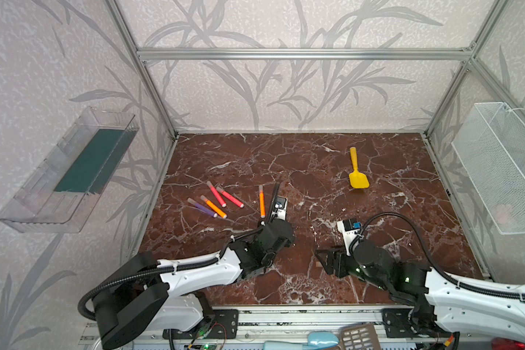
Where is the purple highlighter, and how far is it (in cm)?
(191, 201), 100.1 cm
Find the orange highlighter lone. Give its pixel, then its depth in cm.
(223, 214), 96.5 cm
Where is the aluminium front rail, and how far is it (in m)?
(257, 320), 0.771 m
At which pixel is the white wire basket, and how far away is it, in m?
(516, 197), 0.781 m
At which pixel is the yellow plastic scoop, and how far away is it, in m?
(358, 180), 1.060 m
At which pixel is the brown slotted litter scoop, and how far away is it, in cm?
(360, 346), 72.4 cm
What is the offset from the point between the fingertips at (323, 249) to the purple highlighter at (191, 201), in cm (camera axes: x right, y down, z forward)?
-46.4, -10.5, 21.4
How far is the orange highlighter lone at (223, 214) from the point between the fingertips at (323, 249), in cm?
38.6
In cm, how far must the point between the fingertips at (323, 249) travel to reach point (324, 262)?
6.0
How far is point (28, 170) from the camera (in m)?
0.594
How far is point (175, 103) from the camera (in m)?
1.153
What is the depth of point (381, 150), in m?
1.173
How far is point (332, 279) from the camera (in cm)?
83.4
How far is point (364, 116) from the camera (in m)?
1.234
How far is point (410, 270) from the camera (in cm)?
59.6
